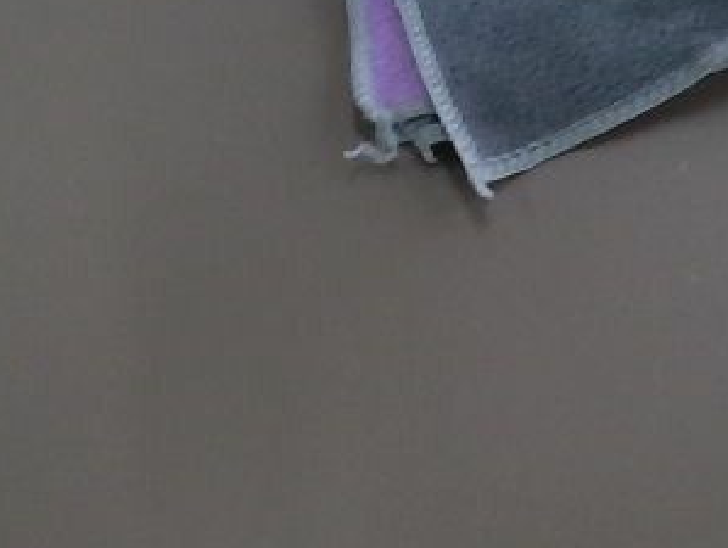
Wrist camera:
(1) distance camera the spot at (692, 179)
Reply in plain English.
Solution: Depth: 29.7 centimeters.
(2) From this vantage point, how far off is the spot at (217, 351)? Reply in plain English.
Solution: Looks like 32.5 centimeters.
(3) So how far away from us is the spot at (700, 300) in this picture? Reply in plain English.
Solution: That's 28.7 centimeters.
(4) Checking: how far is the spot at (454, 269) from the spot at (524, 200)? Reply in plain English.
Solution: About 2.7 centimeters, straight-line.
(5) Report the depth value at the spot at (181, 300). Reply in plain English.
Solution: Roughly 33.3 centimeters from the viewpoint.
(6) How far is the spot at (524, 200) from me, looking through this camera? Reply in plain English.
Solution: Roughly 31.0 centimeters.
